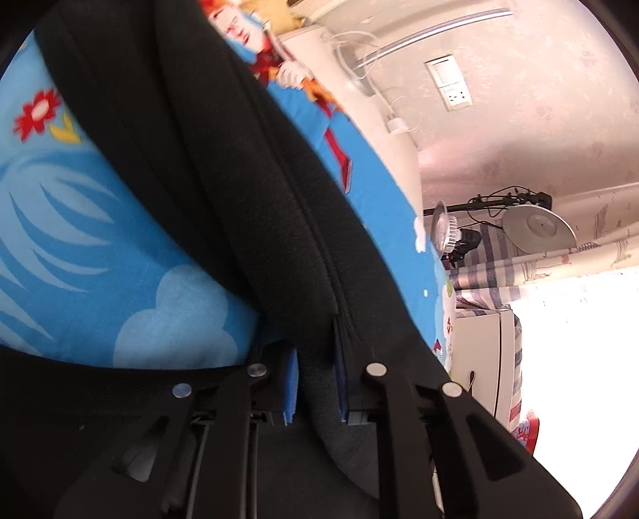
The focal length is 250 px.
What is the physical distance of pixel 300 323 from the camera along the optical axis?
0.366 ft

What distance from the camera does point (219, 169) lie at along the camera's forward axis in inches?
4.03

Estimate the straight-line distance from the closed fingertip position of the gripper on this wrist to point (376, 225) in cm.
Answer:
18.4

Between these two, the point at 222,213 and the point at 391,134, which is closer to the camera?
the point at 222,213

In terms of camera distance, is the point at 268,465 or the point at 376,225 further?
the point at 376,225

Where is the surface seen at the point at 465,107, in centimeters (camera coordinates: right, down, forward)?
(43.7, -46.4, 53.2)

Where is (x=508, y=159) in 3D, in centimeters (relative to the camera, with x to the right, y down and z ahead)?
(65.7, -36.1, 61.2)

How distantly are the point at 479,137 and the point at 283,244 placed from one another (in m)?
0.824

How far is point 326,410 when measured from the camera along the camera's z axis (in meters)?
0.124

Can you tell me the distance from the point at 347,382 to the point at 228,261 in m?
0.082

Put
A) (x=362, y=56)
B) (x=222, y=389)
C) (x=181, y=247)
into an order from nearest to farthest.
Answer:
1. (x=222, y=389)
2. (x=181, y=247)
3. (x=362, y=56)

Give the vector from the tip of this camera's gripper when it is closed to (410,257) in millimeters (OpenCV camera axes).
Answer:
(138, -44, 225)

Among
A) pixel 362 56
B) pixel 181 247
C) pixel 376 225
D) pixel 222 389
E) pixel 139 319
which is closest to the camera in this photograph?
pixel 222 389

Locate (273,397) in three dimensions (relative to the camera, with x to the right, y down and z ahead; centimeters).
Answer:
(-1.3, 4.0, 6.5)

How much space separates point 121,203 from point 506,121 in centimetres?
89.7

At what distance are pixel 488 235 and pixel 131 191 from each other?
919 mm

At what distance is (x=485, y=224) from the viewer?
2.348 ft

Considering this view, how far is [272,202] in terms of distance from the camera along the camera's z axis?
11.1 centimetres

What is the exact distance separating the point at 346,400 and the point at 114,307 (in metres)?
0.103

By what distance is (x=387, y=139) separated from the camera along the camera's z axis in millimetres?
493

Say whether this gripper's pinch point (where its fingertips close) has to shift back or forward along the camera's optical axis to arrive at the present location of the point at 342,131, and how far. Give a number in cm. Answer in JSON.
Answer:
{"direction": "forward", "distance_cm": 12.8}

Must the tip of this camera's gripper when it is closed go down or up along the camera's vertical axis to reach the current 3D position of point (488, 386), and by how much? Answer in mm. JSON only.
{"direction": "down", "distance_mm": 258}

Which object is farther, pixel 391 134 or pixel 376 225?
pixel 391 134

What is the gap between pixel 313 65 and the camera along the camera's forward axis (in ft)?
1.063

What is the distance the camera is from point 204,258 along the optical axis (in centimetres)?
11.5

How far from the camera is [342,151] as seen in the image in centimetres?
25.0

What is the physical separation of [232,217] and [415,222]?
14.30 inches
